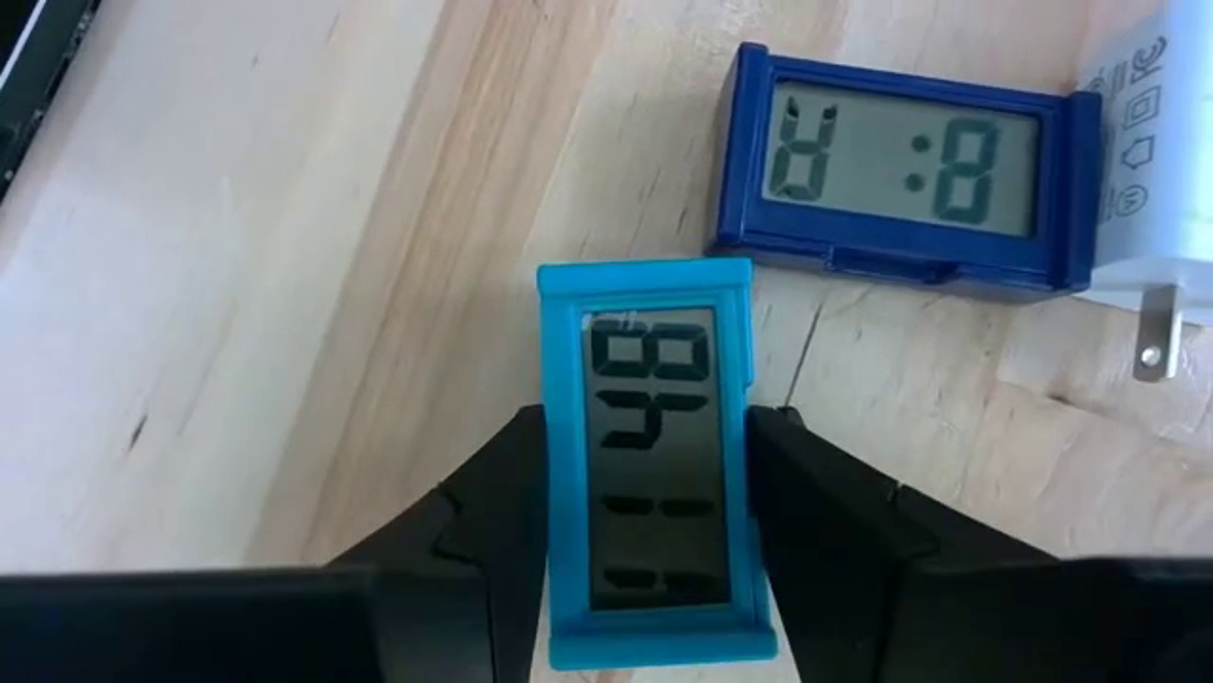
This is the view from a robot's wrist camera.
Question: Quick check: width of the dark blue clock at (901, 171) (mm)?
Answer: 35 millimetres wide.

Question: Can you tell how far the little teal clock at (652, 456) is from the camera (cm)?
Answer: Close to 9.5 centimetres.

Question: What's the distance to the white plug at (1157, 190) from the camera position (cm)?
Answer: It's 9.3 centimetres away.

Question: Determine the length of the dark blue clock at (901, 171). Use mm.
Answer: It's 63 millimetres long.

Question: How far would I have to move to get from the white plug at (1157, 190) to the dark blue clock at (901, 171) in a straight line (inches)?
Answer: It's about 1.4 inches.

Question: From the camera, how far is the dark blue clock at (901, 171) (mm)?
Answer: 106 millimetres.

